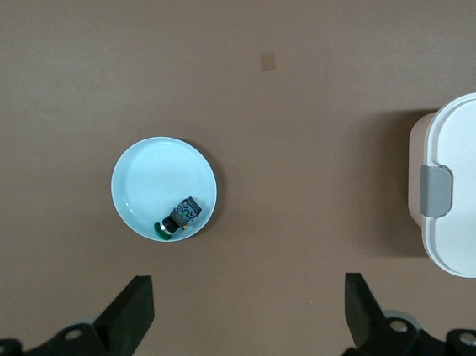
Does the left half of the photo contain less or more of the light blue plate at (x=146, y=175) than the right half?
=> more
After a vertical flip (top swapped with bottom), which half of the image would the light blue plate at (x=146, y=175) be in, left or right?
=> left
